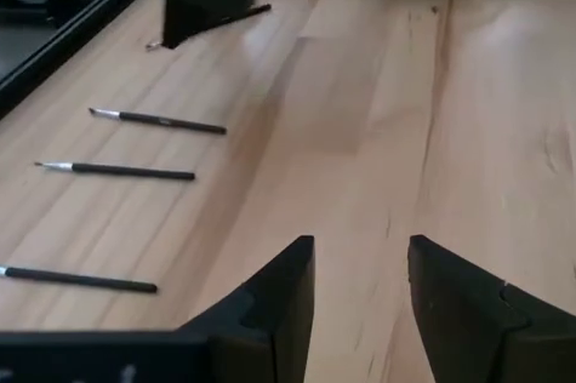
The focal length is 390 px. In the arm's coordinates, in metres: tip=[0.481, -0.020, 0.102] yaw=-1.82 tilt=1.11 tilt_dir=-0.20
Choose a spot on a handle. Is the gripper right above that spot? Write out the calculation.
Handle: at (28, 274)
Going straight down, the gripper lands at: (372, 378)
Gap right in the picture ≈ -0.212 m
Gap up in the picture ≈ 0.067 m
Picture right, in the arm's axes = (cos(yaw), sin(yaw)) = (cos(-1.82), sin(-1.82)) = (-0.247, -0.969)
Picture up, in the arm's axes = (-sin(yaw), cos(yaw)) = (0.969, -0.247)
Move = gap right * picture right + gap up * picture up = -0.212 * (-0.247, -0.969) + 0.067 * (0.969, -0.247) = (0.117, 0.189) m
Target = tip + move = (0.481, -0.020) + (0.117, 0.189) = (0.598, 0.169) m
Distance to move = sqrt(0.117^2 + 0.189^2) = 0.222 m
Lined up (within 0.02 m)? 0.222 >= 0.02, so no
